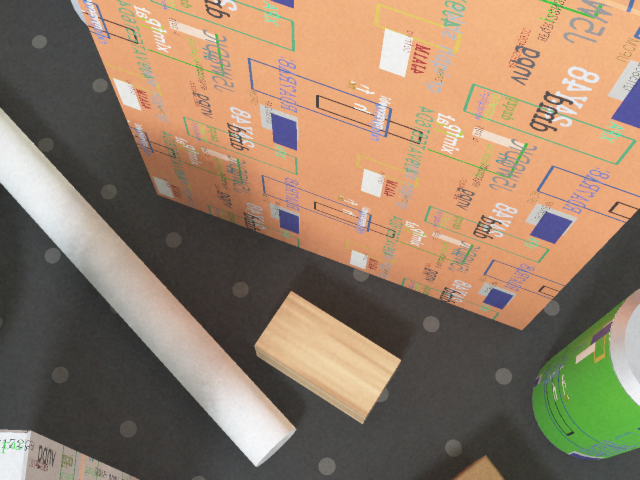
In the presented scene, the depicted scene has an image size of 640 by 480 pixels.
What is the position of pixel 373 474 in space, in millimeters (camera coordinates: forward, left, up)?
(461, -25, -110)

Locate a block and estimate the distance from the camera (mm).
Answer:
[326, 357], 451 mm

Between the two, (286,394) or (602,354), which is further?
(286,394)

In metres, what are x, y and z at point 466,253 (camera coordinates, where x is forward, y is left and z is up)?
(0.410, -0.061, -0.006)

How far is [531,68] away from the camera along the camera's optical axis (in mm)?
260

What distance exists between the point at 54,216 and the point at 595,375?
0.853 feet

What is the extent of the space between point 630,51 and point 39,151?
1.089 ft

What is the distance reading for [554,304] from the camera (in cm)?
48.7

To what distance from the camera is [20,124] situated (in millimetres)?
512

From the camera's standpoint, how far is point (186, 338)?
0.45 meters

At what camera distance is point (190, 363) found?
0.45m

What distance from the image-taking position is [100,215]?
498 millimetres

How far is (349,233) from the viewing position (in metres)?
0.44

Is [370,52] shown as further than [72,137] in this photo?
No

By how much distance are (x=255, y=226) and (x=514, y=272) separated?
139 mm

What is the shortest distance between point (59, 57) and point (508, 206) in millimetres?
283

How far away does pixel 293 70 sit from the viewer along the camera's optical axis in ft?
1.03

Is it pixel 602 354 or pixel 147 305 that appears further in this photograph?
pixel 147 305
